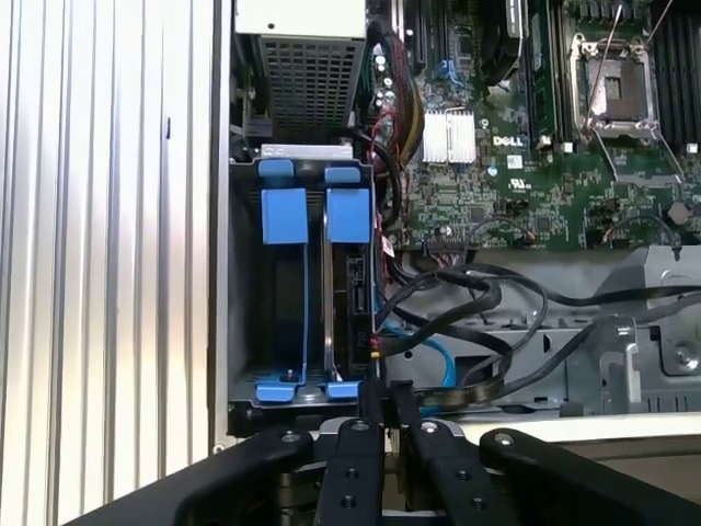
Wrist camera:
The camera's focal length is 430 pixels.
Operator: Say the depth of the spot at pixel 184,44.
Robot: Approx. 374 millimetres
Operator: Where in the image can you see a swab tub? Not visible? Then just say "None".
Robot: None
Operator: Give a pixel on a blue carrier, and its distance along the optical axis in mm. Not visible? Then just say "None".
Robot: 348,214, 205 millimetres
